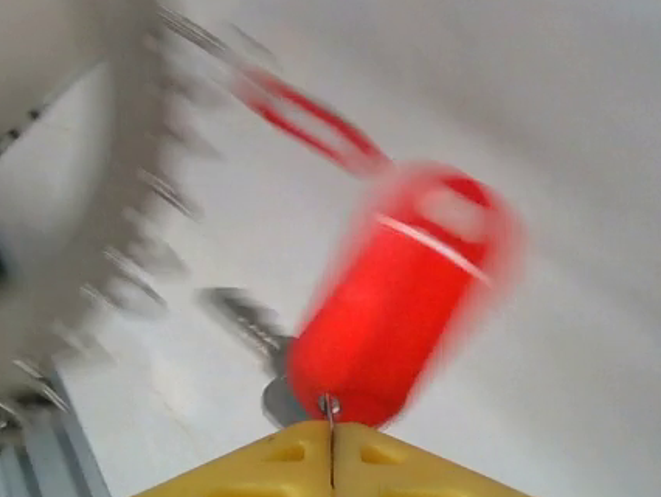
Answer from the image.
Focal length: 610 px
From the viewpoint of this shot, is point x=450, y=75 under 20 centimeters away? Return JSON.
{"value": false}
Which is the closer of the two, point x=368, y=334 or point x=174, y=412? Return JSON.
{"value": "point x=368, y=334"}
How distant is point x=450, y=75 from point x=17, y=39? Report lengths in centimetres. Return JSON.
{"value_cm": 50.3}
Can you tell how far point x=590, y=323 is from the camera? Report lengths in centimetres. Return JSON.
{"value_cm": 26.4}
In this picture, how far from the camera is point x=17, y=39? Report lengths in centimetres. Return JSON.
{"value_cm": 64.1}
Tell me how far into the scene point x=506, y=59 sits, measured from the camera. Report lengths in centimetres. Return JSON.
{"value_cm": 35.7}
What's the range from the camera to point x=118, y=452? Report lengths in centimetres. Return JSON.
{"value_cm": 34.7}
how far is point x=118, y=452 from point x=368, y=334 in real life
Report lengths in centimetres. Return JSON.
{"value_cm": 30.0}
